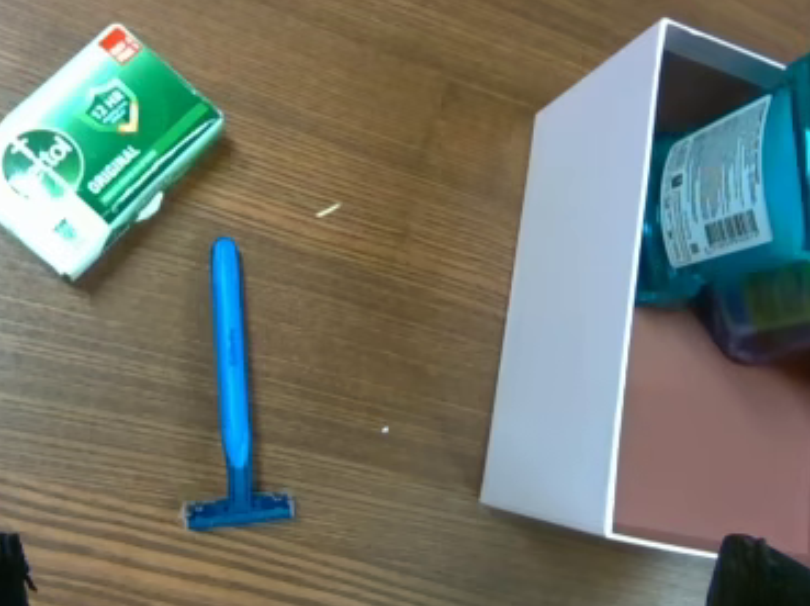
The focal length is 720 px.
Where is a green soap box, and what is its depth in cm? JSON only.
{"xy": [91, 150], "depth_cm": 25.9}
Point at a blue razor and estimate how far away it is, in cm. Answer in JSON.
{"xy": [251, 506], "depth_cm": 27.7}
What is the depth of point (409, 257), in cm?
32.1
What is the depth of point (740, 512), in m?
0.355
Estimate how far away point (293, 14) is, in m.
0.321
